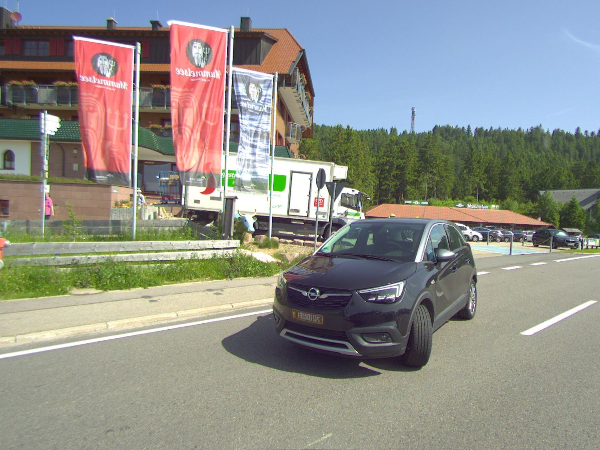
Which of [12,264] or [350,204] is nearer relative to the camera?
[12,264]

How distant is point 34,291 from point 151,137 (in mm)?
20625

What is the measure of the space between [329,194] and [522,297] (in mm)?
7534

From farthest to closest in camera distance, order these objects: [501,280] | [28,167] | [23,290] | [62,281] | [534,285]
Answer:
[28,167]
[501,280]
[534,285]
[62,281]
[23,290]

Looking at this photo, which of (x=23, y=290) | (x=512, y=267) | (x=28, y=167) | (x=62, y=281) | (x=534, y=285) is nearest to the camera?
(x=23, y=290)

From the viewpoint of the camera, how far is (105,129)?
10.9m

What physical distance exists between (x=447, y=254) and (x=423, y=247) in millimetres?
292

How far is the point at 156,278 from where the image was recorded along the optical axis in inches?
311

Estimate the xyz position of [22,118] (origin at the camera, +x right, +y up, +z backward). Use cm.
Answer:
(-1753, 648, -2398)

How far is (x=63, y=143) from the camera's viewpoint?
23.9 m

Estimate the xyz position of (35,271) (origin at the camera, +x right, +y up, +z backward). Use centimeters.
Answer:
(-474, -80, -677)

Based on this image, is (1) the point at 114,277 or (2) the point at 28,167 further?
(2) the point at 28,167

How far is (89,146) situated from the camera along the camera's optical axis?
10.8m

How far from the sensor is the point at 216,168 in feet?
32.4

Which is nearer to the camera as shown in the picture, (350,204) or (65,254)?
(65,254)

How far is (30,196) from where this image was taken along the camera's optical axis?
68.0 feet

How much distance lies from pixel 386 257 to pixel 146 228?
936 cm

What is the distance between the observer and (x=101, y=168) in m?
11.1

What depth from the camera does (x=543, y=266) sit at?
1343 centimetres

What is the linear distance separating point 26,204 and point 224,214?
1718 centimetres

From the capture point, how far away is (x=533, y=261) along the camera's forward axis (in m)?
14.8

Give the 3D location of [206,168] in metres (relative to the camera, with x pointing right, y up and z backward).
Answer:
(-2.45, 1.41, -9.79)

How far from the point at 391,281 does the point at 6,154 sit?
3314cm
